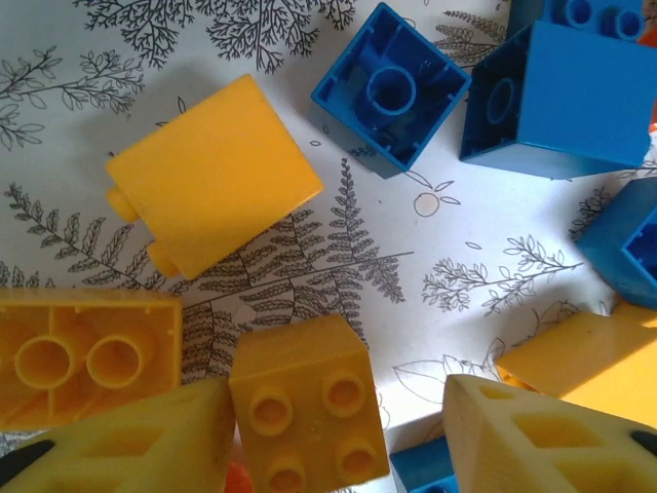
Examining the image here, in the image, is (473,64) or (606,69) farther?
(473,64)

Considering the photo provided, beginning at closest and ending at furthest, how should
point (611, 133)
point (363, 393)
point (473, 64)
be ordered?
point (363, 393) < point (611, 133) < point (473, 64)

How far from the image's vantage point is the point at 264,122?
3.58 inches

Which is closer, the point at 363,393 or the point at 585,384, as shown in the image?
the point at 363,393

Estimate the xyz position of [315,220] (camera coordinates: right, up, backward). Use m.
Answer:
(-0.005, 0.008, -0.125)

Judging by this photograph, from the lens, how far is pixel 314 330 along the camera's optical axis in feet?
0.364

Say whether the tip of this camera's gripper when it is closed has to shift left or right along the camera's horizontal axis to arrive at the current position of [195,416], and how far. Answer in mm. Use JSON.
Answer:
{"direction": "left", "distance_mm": 26}

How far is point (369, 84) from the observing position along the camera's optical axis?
0.104 metres

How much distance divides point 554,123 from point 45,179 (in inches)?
5.53

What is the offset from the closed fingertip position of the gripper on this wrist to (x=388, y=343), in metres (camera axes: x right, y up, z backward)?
(0.017, 0.003, -0.037)

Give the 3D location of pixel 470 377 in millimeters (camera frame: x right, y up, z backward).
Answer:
(30, -28, -87)

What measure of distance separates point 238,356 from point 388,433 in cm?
6.4

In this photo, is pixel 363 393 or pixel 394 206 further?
pixel 394 206

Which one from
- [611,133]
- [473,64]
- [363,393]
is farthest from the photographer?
[473,64]

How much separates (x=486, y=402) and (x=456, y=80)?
8.1cm

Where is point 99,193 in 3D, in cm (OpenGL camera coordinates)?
(-6.8, 1.6, -11.5)

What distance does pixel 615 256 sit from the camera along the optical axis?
0.407 ft

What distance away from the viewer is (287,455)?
8.4cm

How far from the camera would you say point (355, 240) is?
12.8 cm

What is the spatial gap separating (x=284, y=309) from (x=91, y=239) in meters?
0.060

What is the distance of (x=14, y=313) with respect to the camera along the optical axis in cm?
9.8

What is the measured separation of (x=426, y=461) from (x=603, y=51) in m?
0.128

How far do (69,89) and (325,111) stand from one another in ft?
0.245

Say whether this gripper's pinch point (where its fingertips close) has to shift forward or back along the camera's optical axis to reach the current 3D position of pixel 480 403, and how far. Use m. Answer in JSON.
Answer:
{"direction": "back", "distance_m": 0.019}

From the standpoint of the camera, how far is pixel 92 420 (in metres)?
0.071

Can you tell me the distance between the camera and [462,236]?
0.133 metres

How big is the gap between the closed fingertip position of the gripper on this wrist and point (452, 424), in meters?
0.026
